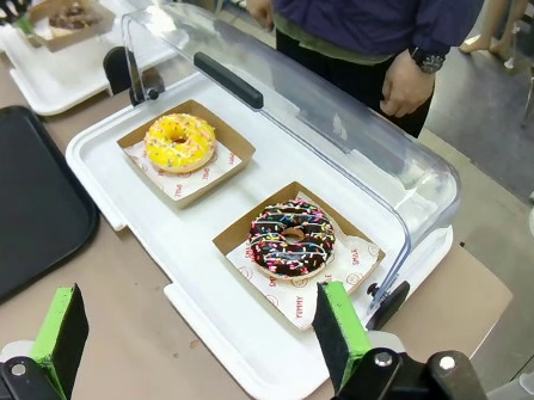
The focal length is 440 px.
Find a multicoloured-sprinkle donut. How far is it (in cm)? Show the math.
Pixel: (292, 238)
Endpoints: (251, 250), (332, 230)
Span in pixels = sqrt((332 - 251)**2 + (250 - 230)**2) = 83 px
True span ~ 9.2 cm
Distance from the camera = focal length * true span / span in pixels = 440 * 9.2 / 83 = 48.8 cm
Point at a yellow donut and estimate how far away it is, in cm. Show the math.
Pixel: (180, 141)
Endpoints: (145, 143), (215, 143)
Span in pixels = 215 - 145 = 70 px
True span ~ 9.5 cm
Distance from the camera = focal length * true span / span in pixels = 440 * 9.5 / 70 = 59.7 cm
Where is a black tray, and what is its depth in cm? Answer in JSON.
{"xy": [0, 210], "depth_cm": 56.8}
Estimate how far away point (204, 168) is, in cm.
57.2
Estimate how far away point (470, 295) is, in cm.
42.7
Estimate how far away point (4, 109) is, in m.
0.698
